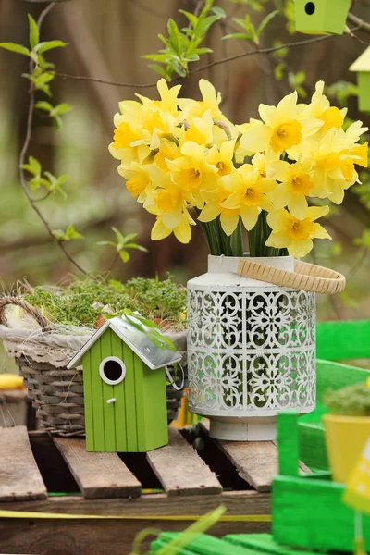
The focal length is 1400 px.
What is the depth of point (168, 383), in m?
1.82
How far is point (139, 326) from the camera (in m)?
1.78
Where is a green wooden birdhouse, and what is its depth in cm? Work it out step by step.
Position in the image: (125, 387)
Edge pixels: (125, 451), (126, 316)
Span in pixels = √((126 − 125)² + (451 − 316)²) = 135 px
True span ≈ 17.1 cm
Depth = focal length × true span ÷ span in pixels = 1400 × 17.1 ÷ 135 = 177.3 cm
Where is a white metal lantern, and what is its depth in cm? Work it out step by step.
Position in the image: (249, 349)
Edge pixels: (240, 258), (254, 439)
Span in pixels = √((254 − 240)² + (439 − 258)²) = 182 px
True span ≈ 23.4 cm
Depth = focal length × true span ÷ span in pixels = 1400 × 23.4 ÷ 182 = 180.0 cm
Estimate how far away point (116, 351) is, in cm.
177.1
